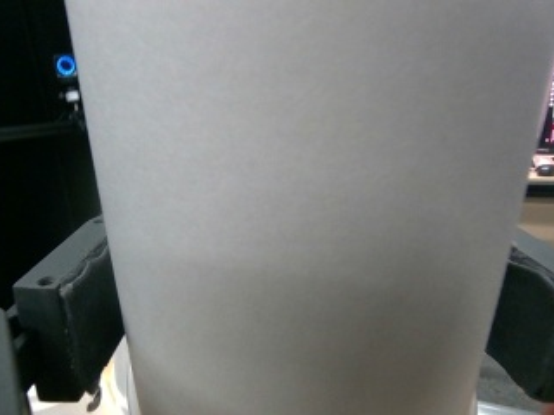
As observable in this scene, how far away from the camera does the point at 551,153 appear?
1622 mm

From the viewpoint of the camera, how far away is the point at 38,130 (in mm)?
1200

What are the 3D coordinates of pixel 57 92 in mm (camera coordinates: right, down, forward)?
(-758, -399, 1261)

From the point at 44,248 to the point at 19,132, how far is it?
0.40 meters

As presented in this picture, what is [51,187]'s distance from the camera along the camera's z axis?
1.26m

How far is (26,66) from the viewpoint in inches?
45.66

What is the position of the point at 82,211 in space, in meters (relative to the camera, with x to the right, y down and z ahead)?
(-0.738, 0.016, 1.388)

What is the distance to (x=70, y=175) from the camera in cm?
133.0

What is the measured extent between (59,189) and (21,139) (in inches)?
8.45

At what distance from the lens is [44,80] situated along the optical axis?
121.1 cm

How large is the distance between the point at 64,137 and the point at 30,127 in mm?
133

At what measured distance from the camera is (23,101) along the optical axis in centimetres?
115.6

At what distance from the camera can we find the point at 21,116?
1.15 metres

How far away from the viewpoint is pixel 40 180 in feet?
4.03

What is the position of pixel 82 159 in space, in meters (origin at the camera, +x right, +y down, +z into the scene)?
(-0.729, -0.178, 1.371)
